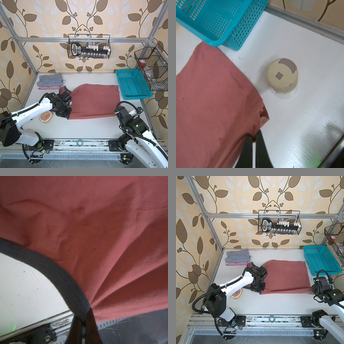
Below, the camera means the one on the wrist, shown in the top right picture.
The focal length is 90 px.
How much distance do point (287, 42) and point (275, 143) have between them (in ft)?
0.83

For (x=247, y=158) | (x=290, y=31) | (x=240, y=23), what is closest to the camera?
(x=247, y=158)

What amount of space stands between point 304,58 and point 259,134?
22.7 centimetres

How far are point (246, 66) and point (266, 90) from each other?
3.85 inches

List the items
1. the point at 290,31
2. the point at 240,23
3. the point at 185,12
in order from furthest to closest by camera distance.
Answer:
the point at 185,12 > the point at 290,31 > the point at 240,23

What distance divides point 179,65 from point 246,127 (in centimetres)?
46.5

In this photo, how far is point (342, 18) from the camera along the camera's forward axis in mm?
241

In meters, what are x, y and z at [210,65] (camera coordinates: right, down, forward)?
(-0.184, -0.064, 0.333)

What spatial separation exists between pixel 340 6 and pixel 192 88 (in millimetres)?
487

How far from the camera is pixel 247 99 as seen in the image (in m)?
0.27

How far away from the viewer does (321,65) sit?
0.24m

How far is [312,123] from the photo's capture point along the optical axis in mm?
222

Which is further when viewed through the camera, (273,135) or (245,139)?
(273,135)

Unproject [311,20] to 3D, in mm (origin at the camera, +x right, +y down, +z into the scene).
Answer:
(146, -169, 276)

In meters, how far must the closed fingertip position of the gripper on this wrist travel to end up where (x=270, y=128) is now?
0.16

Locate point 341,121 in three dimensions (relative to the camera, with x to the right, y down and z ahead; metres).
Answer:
(0.168, 0.073, 0.210)

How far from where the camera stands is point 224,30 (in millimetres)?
347

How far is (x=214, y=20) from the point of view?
1.227 feet

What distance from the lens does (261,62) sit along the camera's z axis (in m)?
0.28

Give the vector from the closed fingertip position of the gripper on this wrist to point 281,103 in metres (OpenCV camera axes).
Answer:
(0.062, -0.001, 0.152)

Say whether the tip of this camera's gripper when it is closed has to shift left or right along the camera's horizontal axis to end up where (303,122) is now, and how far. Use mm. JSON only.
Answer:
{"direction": "right", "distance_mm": 108}

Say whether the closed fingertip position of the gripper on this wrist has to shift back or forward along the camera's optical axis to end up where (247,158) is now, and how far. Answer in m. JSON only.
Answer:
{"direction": "back", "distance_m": 0.034}

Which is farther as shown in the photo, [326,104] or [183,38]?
[183,38]

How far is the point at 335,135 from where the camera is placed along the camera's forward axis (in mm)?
208

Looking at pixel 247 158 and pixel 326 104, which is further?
pixel 326 104

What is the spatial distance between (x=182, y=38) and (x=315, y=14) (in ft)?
1.77

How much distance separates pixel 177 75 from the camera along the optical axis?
0.38m
